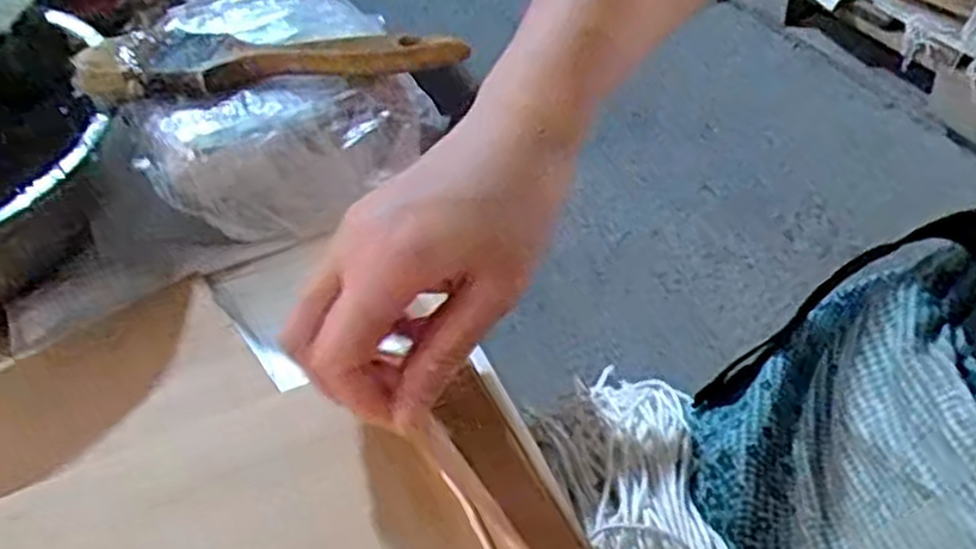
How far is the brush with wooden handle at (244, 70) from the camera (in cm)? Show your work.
Endpoints: (73, 80), (469, 44)
Real span ≈ 18.4 cm
Apparent span = √((469 - 73)² + (80 - 44)²) = 398 px
Focal length ≈ 860 px
Distance = focal length × real span / apparent span = 860 × 18.4 / 398 = 39.8 cm
